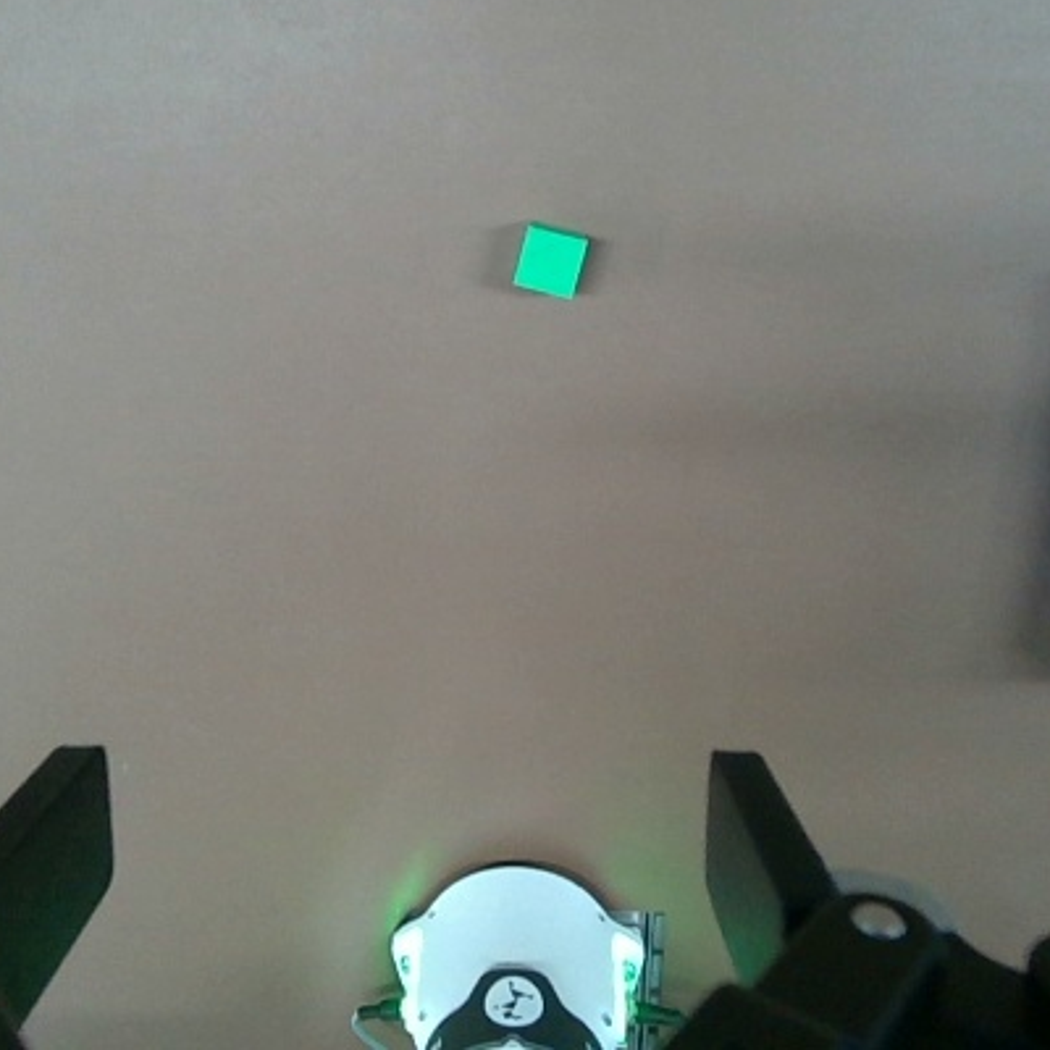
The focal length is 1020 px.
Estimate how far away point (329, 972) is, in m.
0.79
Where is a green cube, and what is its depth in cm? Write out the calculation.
Pixel: (555, 255)
Edge pixels: (543, 291), (558, 230)
Size in pixels = √((558 − 543)² + (291 − 230)²) = 63 px
Real size ≈ 3.6 cm
Distance from the camera = focal length × real size ÷ size in pixels = 1020 × 3.6 ÷ 63 = 58.3 cm
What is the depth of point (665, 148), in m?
0.59
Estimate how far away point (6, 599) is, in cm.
71.1
